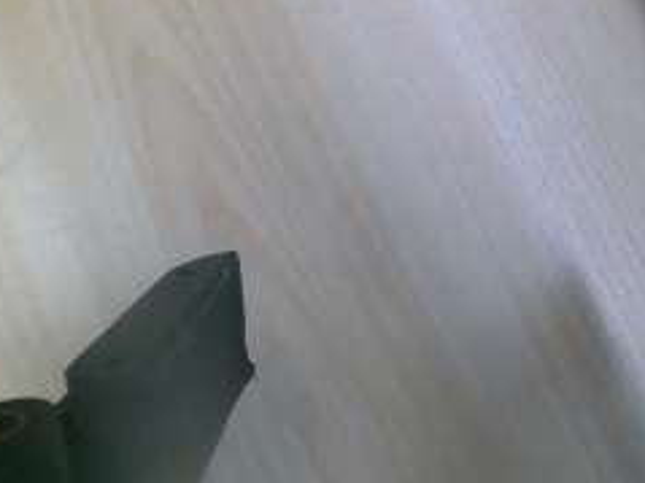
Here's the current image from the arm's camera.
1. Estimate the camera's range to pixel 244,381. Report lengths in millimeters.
105 mm
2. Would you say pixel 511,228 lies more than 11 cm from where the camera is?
yes
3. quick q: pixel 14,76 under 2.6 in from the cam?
no
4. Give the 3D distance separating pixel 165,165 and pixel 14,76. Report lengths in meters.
0.047 m
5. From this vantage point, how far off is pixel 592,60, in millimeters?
133 mm
